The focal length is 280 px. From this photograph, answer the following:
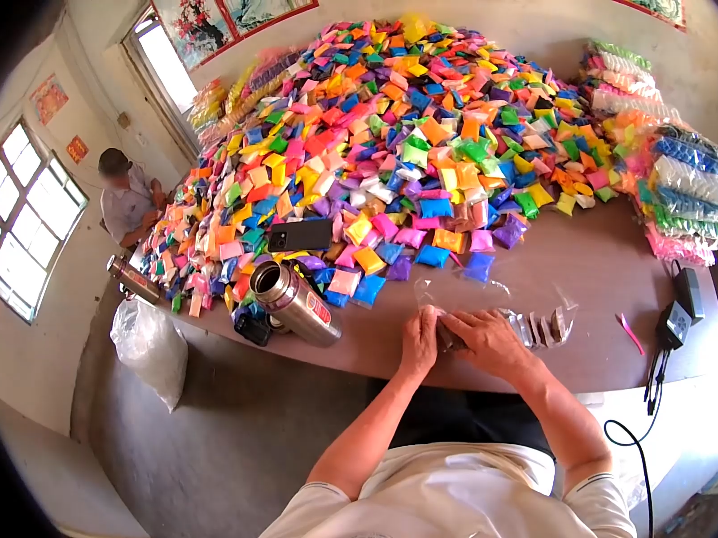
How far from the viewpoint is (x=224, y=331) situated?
2.007 feet

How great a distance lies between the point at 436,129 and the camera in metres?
0.594

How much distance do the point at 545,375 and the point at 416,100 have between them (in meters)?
0.754

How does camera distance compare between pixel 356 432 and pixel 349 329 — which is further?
pixel 349 329

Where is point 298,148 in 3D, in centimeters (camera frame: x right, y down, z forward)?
(-17.8, -34.1, 72.0)

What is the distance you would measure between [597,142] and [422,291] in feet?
2.392

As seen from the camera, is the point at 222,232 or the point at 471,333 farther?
the point at 222,232

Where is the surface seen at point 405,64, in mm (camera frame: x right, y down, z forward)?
(131, -647, 686)

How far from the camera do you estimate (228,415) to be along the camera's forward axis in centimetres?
118.7

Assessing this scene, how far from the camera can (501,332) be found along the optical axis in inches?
13.87

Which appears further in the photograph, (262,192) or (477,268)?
(262,192)

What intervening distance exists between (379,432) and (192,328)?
1.665 metres

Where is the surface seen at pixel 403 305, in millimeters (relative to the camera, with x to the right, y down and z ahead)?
(86, 71, 531)

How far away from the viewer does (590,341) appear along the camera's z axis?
0.373 meters

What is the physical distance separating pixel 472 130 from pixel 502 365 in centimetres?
53.9

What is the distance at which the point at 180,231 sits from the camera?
836 millimetres

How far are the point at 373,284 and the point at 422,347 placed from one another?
0.634 ft

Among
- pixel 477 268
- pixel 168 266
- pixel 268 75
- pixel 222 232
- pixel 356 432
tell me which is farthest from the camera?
pixel 268 75

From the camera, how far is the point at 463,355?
1.324 ft

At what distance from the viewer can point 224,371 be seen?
1.294 meters

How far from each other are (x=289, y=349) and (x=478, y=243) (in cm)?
45.8

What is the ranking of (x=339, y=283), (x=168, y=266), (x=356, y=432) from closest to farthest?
(x=356, y=432)
(x=339, y=283)
(x=168, y=266)

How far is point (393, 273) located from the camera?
0.569m
